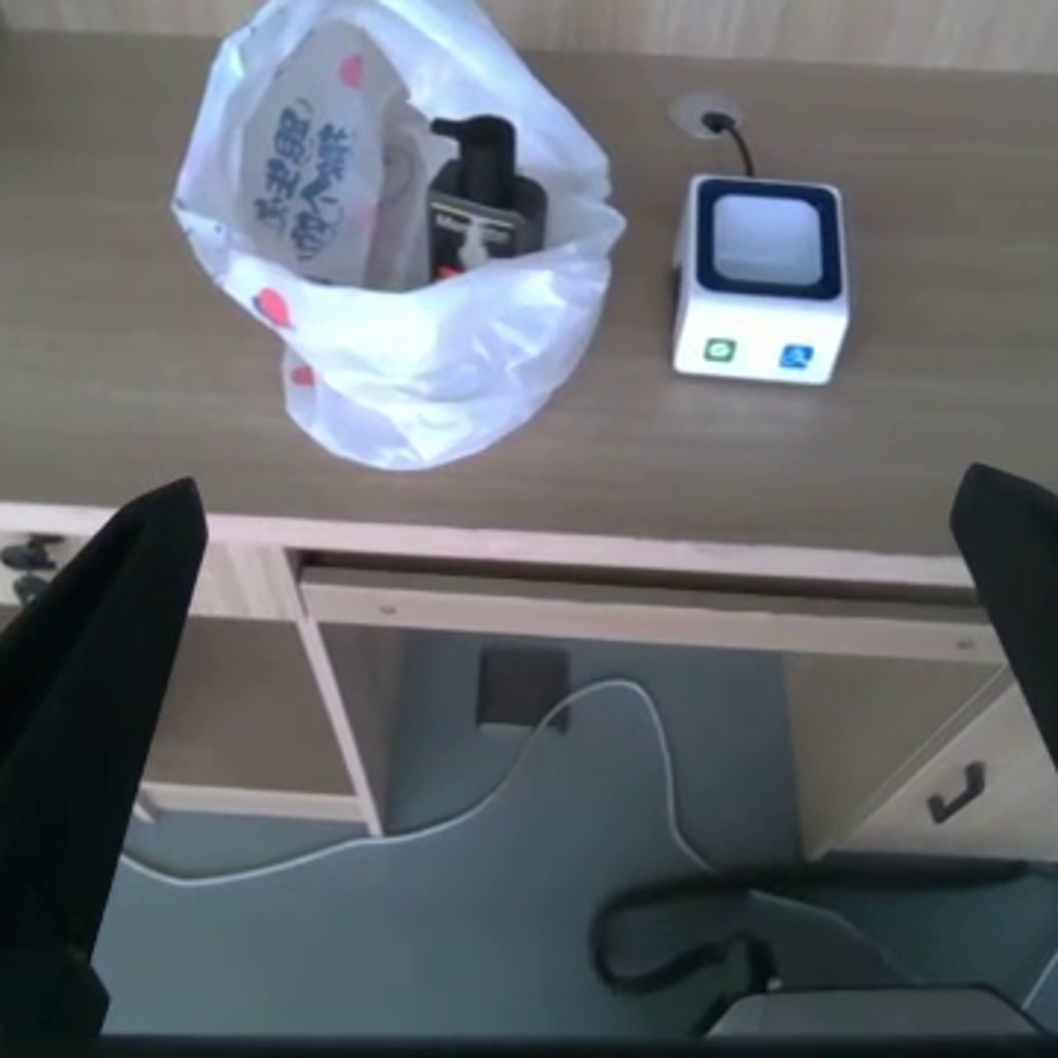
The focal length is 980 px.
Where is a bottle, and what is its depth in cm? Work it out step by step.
Location: (489, 204)
Edges: (430, 198), (545, 198)
Apparent size = 545 - 430 = 115 px
Actual size ≈ 6.3 cm
Distance = focal length · actual size / apparent size = 980 · 6.3 / 115 = 53.7 cm
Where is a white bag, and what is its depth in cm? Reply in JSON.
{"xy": [421, 365], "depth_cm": 50.0}
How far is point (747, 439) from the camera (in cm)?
57.0
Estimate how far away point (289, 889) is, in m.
1.12
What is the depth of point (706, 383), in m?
0.59
